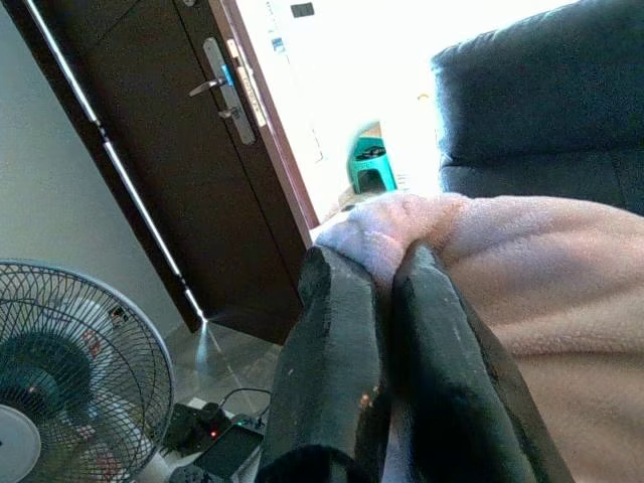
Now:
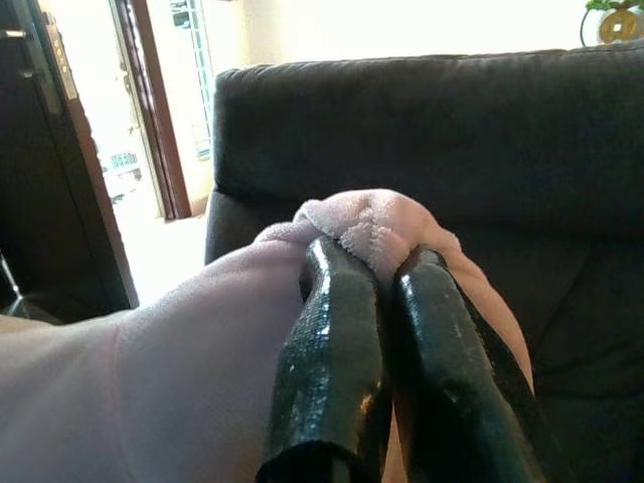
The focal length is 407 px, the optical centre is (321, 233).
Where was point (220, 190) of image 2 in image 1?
[455, 164]
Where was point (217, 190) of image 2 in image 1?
[451, 165]
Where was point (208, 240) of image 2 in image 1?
hidden
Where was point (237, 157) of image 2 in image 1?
[482, 124]
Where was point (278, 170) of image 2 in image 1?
[535, 124]
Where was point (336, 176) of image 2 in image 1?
[614, 111]
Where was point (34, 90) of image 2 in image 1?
[226, 128]
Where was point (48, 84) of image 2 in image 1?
[241, 118]
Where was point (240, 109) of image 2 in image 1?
[481, 77]
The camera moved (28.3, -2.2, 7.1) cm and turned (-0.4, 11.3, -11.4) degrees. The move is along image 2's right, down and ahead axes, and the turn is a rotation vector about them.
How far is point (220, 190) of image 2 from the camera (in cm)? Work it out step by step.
Match in image 1: (455, 164)
Lens distortion: small
With the camera's turn undone = (455, 164) rotated by (0.4, -11.3, 11.4) degrees = (382, 183)
Parallax in x = 382 - 220 = 162 px
Pixels from centre = 382 - 321 = 61 px
Depth = (focal length * move right - pixels from centre * move ahead) / parallax = (407 * 28.3 - 61 * 7.1) / 162 = (11518.1 - 433.1) / 162 = 11085 / 162 = 68.4 cm
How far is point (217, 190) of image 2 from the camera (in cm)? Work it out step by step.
Match in image 1: (451, 165)
Lens distortion: small
With the camera's turn undone = (451, 165) rotated by (0.4, -11.3, 11.4) degrees = (378, 183)
Parallax in x = 378 - 217 = 161 px
Pixels from centre = 378 - 321 = 57 px
Depth = (focal length * move right - pixels from centre * move ahead) / parallax = (407 * 28.3 - 57 * 7.1) / 161 = (11518.1 - 404.7) / 161 = 11113.4 / 161 = 69.0 cm
